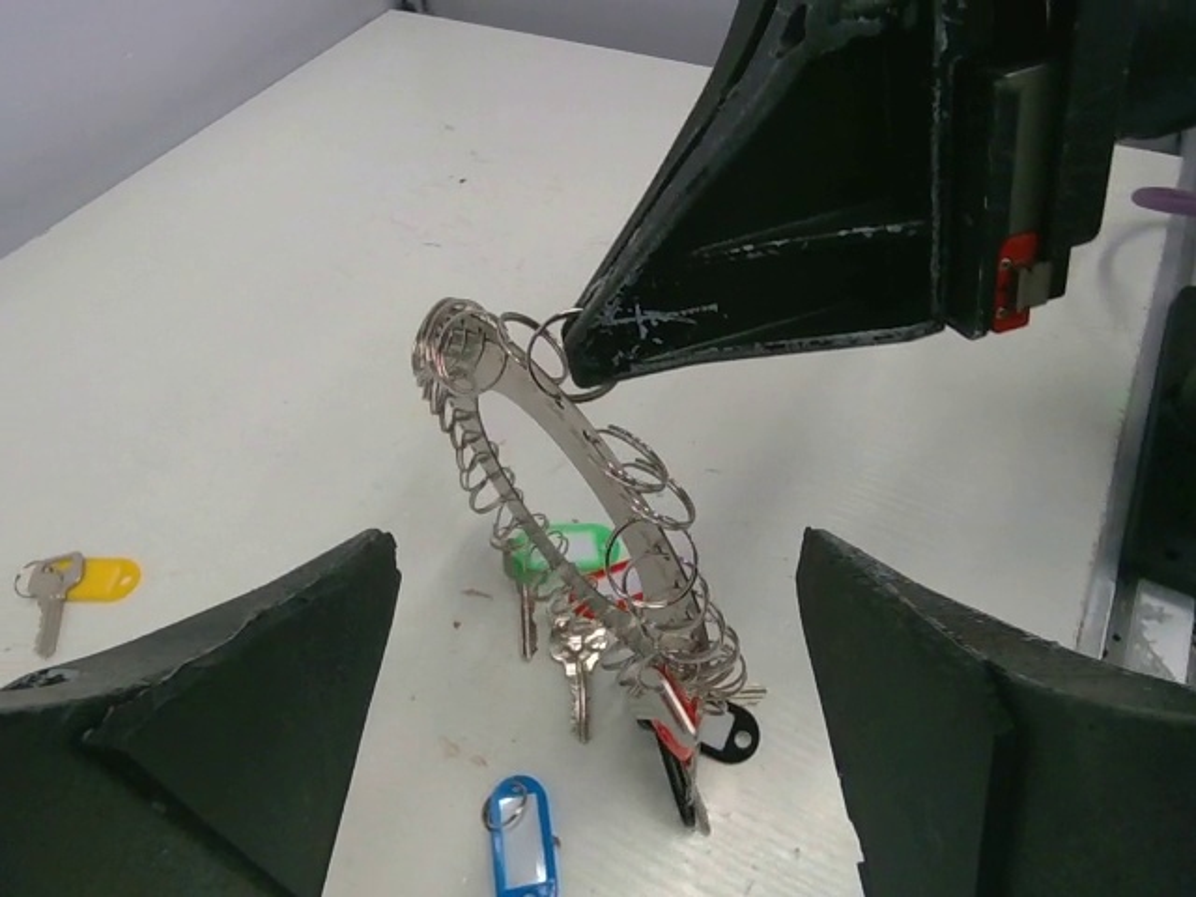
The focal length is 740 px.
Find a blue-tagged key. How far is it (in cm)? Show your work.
Pixel: (516, 821)
Edge pixels: (491, 843), (552, 833)
Size in the image = √((552 - 491)² + (843 - 833)²) = 62 px
Physical size ≈ 2.3 cm
Distance from the camera = focal length · physical size / size in the image = 740 · 2.3 / 62 = 27.5 cm
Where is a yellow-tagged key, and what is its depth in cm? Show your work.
Pixel: (109, 578)
Edge pixels: (81, 580), (139, 580)
Size in the image = 139 - 81 = 58 px
Physical size ≈ 2.9 cm
Distance from the camera = focal length · physical size / size in the image = 740 · 2.9 / 58 = 37.0 cm
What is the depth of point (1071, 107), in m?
0.120
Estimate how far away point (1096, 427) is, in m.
0.361
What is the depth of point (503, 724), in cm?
29.5
